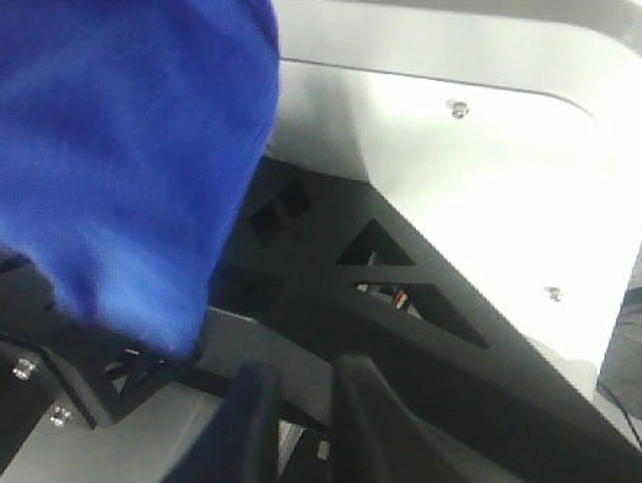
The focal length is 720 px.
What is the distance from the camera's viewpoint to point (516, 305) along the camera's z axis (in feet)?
1.50

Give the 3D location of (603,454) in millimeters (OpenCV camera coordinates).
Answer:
(88, 66, 233)

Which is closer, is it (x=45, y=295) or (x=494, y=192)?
(x=45, y=295)

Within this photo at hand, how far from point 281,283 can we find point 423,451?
24.4 cm

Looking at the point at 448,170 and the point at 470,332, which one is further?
the point at 448,170

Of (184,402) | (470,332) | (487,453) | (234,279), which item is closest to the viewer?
(487,453)

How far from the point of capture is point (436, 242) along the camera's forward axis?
1.461 feet

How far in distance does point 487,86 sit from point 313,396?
0.555ft

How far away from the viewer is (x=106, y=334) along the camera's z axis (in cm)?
29.0

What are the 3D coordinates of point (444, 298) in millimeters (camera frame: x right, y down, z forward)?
(53, 24, 315)

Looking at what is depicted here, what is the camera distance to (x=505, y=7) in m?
0.35

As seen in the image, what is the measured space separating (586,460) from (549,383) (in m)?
0.03

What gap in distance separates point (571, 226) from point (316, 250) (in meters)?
0.14

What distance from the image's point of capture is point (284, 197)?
0.41m

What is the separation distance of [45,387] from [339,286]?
130mm

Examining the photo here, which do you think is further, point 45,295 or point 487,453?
point 45,295

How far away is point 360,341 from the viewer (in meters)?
0.29

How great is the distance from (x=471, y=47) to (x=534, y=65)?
3.1 centimetres

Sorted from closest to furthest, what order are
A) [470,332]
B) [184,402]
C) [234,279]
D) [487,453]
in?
[487,453] → [470,332] → [234,279] → [184,402]

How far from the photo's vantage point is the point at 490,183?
39.3 centimetres

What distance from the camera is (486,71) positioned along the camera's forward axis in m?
0.35

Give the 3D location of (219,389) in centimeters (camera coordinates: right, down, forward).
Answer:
(-5.3, 7.8, 38.2)

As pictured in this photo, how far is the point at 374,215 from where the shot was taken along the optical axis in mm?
392
